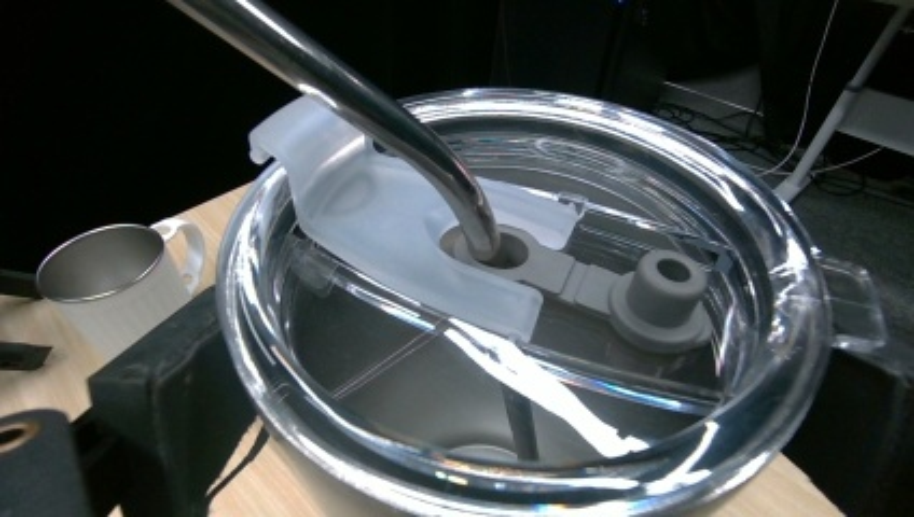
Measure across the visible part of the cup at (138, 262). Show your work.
Physical span ≈ 12.1 cm
Edges: (66, 316), (191, 224)
Span in the image = sqrt((191 - 66)^2 + (316 - 224)^2) = 155 px
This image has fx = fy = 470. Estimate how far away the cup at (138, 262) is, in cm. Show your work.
Depth = focal length * physical span / span in the image = 470 * 12.1 / 155 = 36.7 cm
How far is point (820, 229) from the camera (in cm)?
157.2
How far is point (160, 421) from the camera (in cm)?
5.8
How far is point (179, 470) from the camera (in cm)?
6.2
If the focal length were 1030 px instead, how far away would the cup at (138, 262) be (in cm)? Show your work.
Depth = focal length * physical span / span in the image = 1030 * 12.1 / 155 = 80.4 cm
